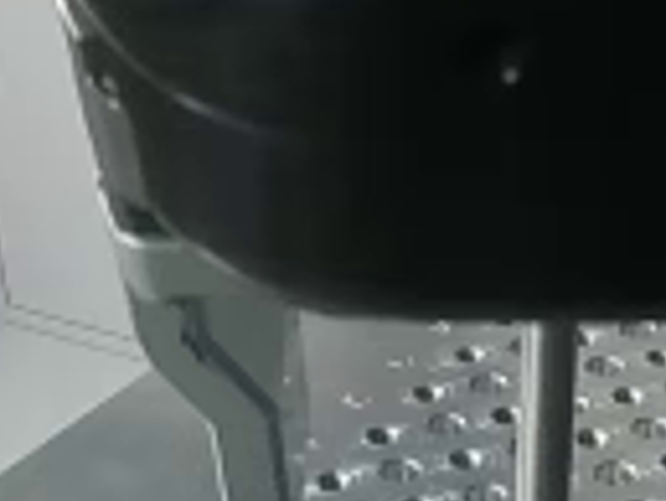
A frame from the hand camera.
Q: which is deeper the surface at x=18, y=173 or the surface at x=126, y=462
A: surface at x=18, y=173
Q: The surface at x=379, y=384 is how far from the camera (cm)? No need to be exact. Digits only.
A: 36
Q: Quick check: how far is the surface at x=379, y=384 from the surface at x=59, y=472 (cm)? No need to be exact. Digits only.
A: 7
Q: Camera distance of the surface at x=121, y=457 (cm)? No need to be exact. Digits only.
A: 33
Q: Check if the surface at x=59, y=472 is closer to camera than the surface at x=43, y=327.
A: Yes
